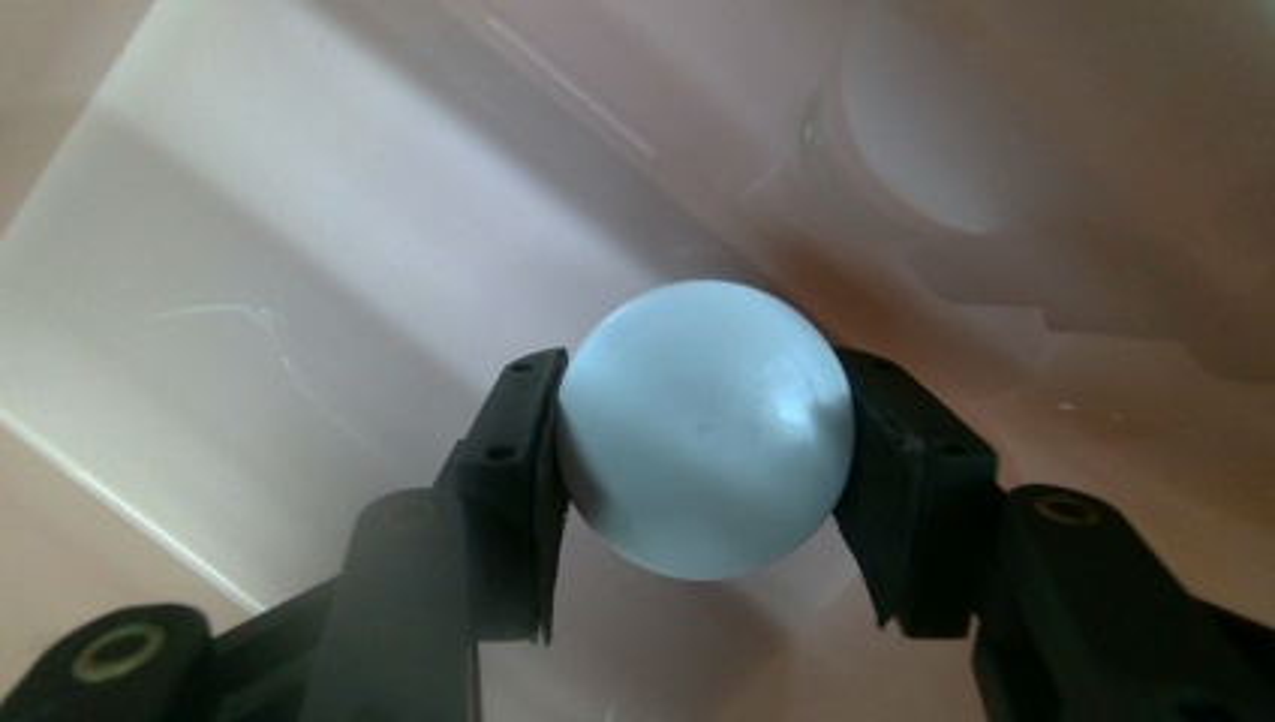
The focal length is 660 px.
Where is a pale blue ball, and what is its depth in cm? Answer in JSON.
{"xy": [702, 431], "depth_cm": 8.5}
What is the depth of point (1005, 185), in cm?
14.0
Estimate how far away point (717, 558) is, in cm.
8.6
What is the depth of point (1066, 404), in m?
0.148
